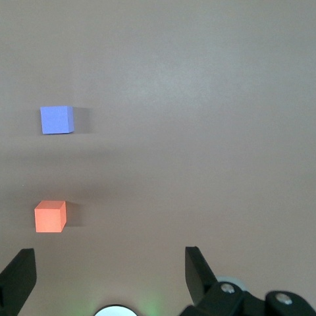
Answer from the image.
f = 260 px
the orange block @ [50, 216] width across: 7.8 cm
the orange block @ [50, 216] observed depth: 61.2 cm
